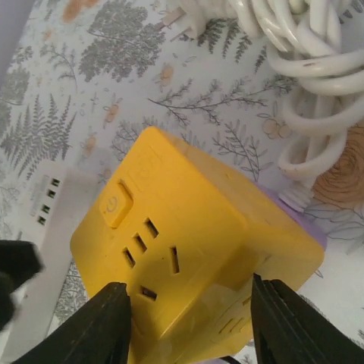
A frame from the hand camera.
What side-to-side motion aligns the claw with the yellow plastic socket cube at (195,228)? Reply in plain English. Laterally, the yellow plastic socket cube at (195,228) lies away from the gripper tips by 0.1 cm left.
Which way in the onboard image, up or down, gets the tool pointing at the yellow plastic socket cube at (195,228)? Reply in plain English. To aim directly at the yellow plastic socket cube at (195,228), the end effector must shift, in its own camera frame, up.
Report the depth value at the yellow plastic socket cube at (195,228). Reply in plain English. The camera sees the yellow plastic socket cube at (195,228) at a depth of 8.7 cm.
